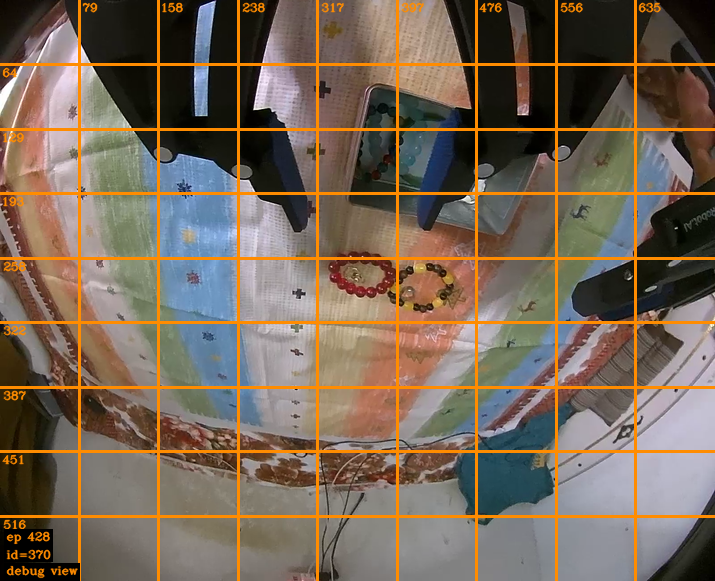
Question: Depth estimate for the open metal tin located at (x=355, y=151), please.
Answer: 173 mm.

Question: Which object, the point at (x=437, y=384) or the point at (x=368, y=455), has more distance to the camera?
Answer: The point at (x=368, y=455) is deeper.

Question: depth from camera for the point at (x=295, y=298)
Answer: I'd estimate 330 mm.

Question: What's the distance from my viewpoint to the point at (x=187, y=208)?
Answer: Depth: 249 mm.

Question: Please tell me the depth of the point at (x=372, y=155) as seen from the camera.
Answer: Roughly 223 mm from the viewpoint.

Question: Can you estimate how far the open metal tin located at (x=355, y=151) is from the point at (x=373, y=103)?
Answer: The distance is about 65 mm.

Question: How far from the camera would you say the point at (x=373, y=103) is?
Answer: It's 191 mm away.

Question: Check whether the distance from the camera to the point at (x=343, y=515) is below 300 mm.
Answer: No

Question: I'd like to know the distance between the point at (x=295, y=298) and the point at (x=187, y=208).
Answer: That's roughly 169 mm.

